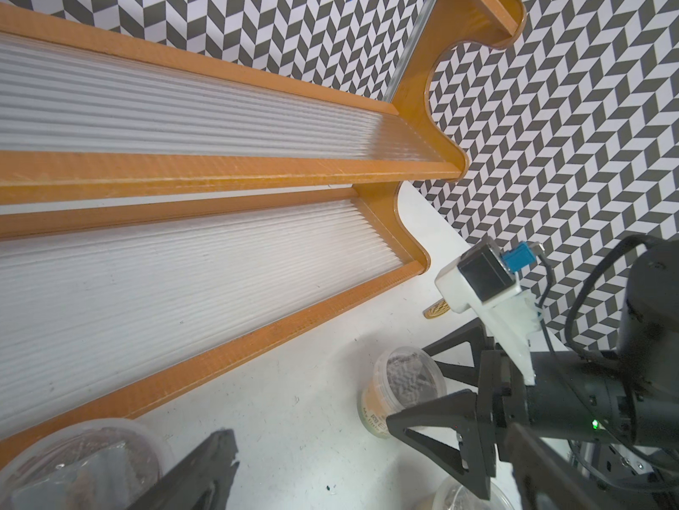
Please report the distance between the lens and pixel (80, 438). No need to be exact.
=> Roughly 14 centimeters.
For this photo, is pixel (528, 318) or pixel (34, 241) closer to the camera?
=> Pixel (528, 318).
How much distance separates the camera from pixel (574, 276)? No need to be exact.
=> Roughly 52 centimeters.
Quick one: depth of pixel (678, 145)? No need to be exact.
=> Roughly 41 centimeters.
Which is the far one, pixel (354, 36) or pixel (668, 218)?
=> Pixel (354, 36).
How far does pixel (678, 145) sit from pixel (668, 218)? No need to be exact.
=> Roughly 10 centimeters.
